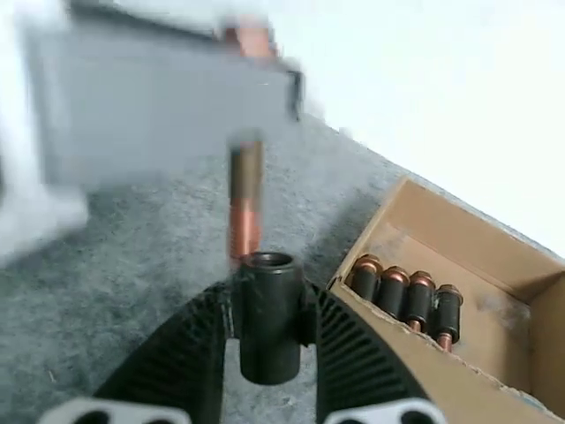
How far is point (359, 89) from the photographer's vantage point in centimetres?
45.0

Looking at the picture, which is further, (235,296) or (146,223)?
(146,223)

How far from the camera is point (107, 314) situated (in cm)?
20.6

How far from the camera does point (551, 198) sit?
0.40 meters

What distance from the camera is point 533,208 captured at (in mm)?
416

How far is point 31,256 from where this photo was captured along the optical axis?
0.22m

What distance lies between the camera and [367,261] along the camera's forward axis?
277mm

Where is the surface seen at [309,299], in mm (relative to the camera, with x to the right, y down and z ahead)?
(5, 25, 113)

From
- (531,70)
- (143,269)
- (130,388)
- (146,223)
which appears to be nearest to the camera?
(130,388)

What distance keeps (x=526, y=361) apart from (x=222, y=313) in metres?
0.26

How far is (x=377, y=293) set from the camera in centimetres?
26.5

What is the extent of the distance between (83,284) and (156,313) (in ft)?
0.14

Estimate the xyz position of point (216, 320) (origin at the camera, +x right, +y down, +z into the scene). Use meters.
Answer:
(-0.019, 0.027, 0.101)

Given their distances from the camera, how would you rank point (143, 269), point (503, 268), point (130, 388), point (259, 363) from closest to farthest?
point (130, 388)
point (259, 363)
point (143, 269)
point (503, 268)

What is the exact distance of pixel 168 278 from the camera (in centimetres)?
23.5

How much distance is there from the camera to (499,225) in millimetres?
428

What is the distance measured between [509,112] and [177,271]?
34.5 centimetres

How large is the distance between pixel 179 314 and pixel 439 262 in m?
0.28

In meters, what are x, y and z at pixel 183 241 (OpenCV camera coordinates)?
(-0.071, 0.019, 0.262)

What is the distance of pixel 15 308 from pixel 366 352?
0.18 meters

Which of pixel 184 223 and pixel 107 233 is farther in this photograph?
pixel 184 223

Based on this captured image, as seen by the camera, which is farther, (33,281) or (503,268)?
(503,268)

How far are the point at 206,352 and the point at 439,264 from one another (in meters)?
0.28
